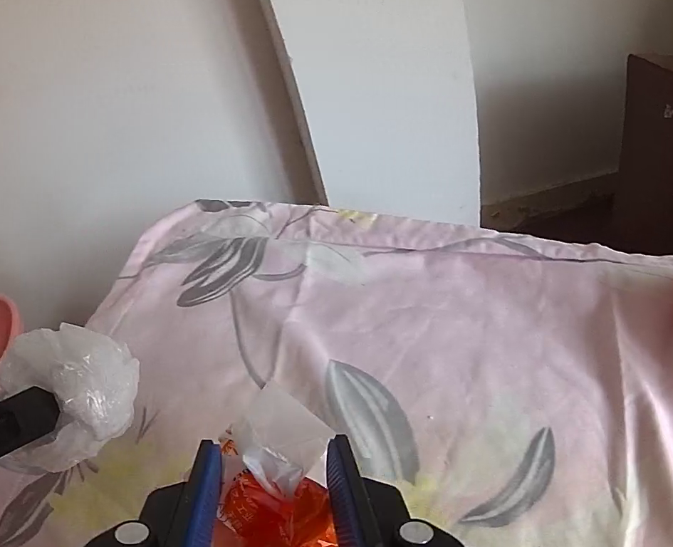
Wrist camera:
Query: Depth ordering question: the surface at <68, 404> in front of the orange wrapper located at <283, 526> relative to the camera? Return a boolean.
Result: False
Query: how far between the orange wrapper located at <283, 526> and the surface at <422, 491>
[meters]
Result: 0.097
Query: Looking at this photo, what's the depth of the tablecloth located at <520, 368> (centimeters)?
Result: 22.1
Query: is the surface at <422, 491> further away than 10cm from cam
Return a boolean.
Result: True
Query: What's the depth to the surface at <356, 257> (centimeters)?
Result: 30.3
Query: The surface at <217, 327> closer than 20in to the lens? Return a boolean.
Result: True
